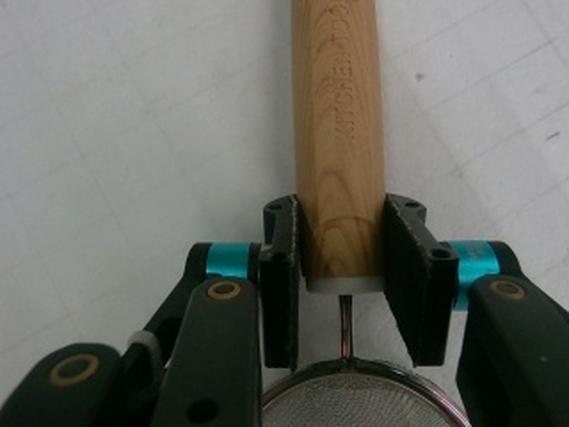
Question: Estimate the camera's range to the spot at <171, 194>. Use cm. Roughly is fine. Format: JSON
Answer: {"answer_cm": 12}

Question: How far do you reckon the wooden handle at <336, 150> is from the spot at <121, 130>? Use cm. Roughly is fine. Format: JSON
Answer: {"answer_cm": 7}

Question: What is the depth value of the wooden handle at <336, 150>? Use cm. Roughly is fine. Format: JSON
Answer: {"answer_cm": 9}

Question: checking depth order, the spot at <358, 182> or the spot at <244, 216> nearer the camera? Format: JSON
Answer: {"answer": "spot at <358, 182>"}

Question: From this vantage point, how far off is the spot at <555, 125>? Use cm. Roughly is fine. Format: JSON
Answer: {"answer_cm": 12}

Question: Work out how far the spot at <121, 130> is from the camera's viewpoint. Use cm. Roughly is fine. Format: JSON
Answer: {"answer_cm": 12}

